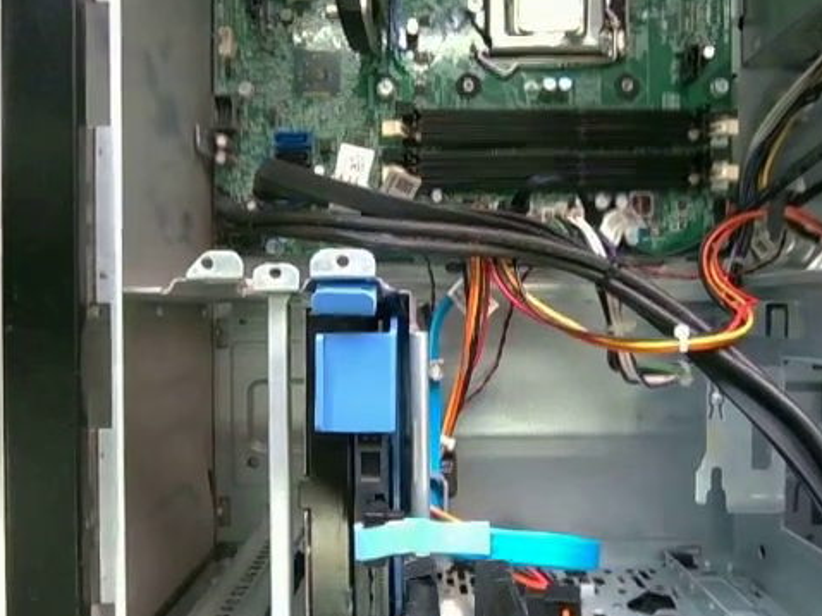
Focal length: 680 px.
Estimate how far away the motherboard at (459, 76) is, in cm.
32.2
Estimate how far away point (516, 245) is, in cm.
25.5
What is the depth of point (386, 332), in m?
0.183
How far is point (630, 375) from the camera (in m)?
0.284
